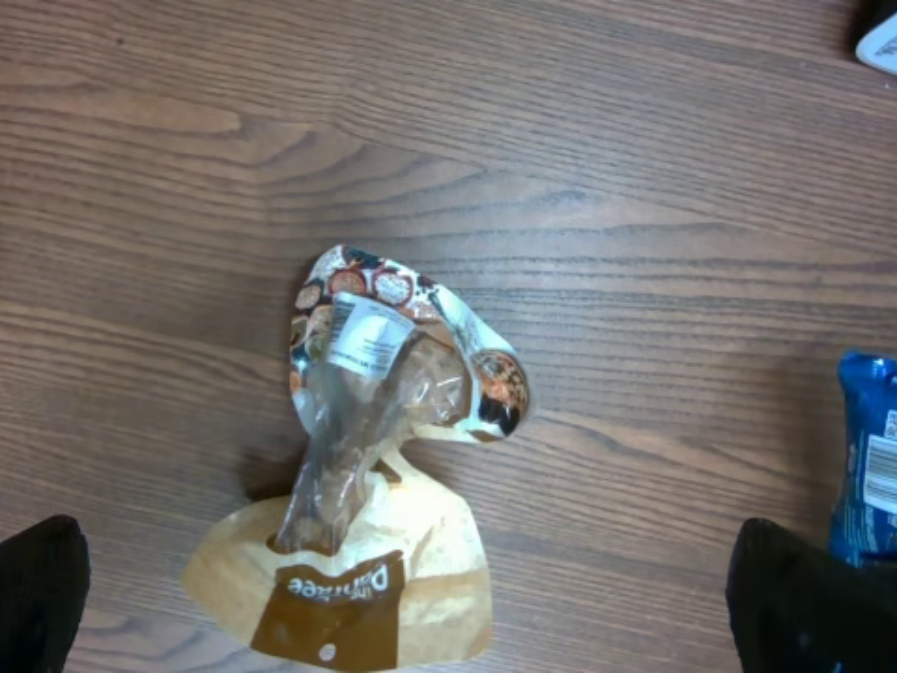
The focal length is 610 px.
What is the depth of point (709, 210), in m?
0.327
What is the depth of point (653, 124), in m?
0.323
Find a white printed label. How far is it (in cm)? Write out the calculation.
Pixel: (369, 333)
Edge pixels: (356, 373), (377, 301)
Size in the image = √((377 − 356)² + (373 − 301)²) = 75 px
Actual size ≈ 3.7 cm
Distance from the camera = focal length × actual size ÷ size in the image = 610 × 3.7 ÷ 75 = 30.1 cm
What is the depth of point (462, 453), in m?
0.336
